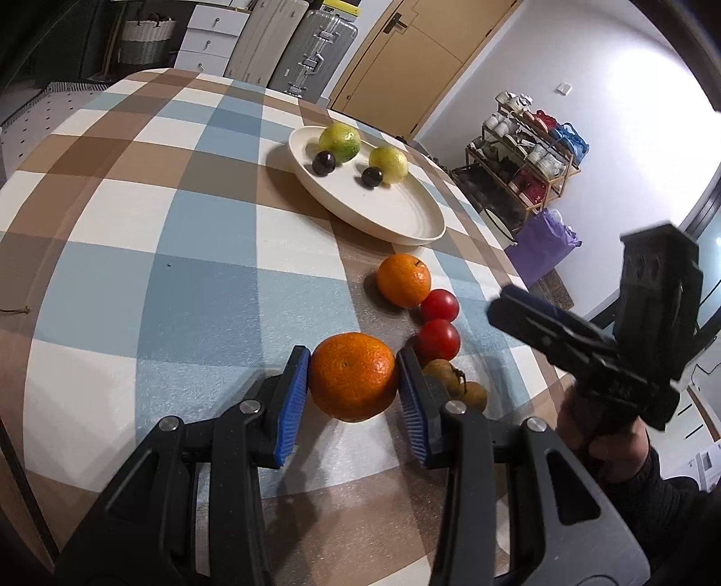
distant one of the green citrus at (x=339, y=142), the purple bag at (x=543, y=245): the purple bag
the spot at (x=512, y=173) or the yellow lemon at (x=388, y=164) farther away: the spot at (x=512, y=173)
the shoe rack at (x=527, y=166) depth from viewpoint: 154.1 centimetres
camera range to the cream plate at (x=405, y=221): 35.6 centimetres
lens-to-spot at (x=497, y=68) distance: 209.1 centimetres
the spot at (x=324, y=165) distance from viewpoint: 30.7 centimetres
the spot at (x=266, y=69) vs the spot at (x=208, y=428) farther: the spot at (x=266, y=69)
